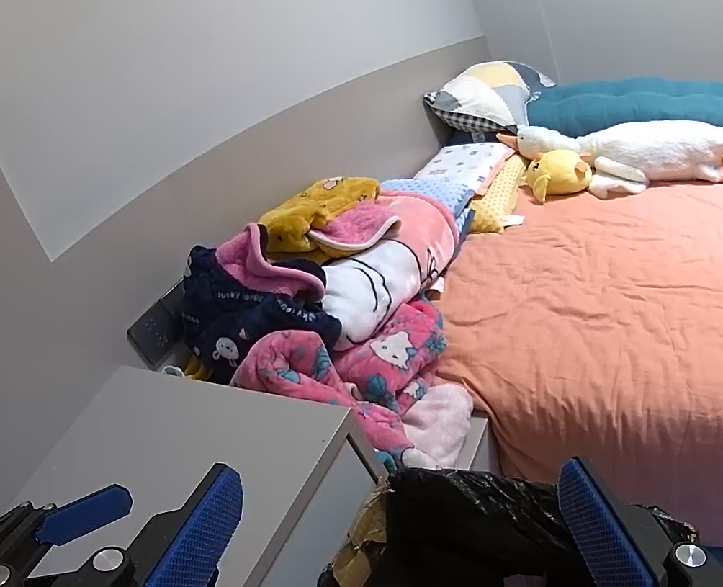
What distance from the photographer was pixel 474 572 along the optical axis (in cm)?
44.1

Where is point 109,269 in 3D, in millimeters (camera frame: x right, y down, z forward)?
(-434, -54, 673)

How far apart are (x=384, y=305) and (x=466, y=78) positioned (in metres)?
1.359

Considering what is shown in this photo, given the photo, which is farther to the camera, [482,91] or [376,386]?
[482,91]

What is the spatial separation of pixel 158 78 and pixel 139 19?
14.6 cm

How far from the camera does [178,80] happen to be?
0.769 meters

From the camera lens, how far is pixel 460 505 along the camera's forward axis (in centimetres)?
39.6

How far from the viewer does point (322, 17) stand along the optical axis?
3.706 feet

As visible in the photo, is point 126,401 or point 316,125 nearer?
point 126,401

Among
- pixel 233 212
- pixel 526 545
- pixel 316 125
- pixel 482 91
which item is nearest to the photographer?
pixel 526 545

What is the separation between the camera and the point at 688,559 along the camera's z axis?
0.060 m

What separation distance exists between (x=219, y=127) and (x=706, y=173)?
52.51 inches

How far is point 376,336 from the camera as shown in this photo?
2.625 feet

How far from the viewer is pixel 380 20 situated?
1.381 m

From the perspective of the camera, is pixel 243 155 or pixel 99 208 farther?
pixel 243 155

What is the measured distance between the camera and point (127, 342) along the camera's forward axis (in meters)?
0.701

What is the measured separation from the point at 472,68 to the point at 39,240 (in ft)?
5.958

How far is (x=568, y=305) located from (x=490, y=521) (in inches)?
22.66

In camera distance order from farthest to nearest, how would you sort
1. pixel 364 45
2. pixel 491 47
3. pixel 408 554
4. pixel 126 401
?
1. pixel 491 47
2. pixel 364 45
3. pixel 126 401
4. pixel 408 554

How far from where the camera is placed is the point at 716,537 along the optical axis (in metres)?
0.528

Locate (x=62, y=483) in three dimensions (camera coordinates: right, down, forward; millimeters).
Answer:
(-427, 244, 470)

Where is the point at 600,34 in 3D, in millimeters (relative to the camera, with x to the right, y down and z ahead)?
(1315, -1565, 1969)

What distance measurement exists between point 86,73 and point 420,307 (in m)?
0.789
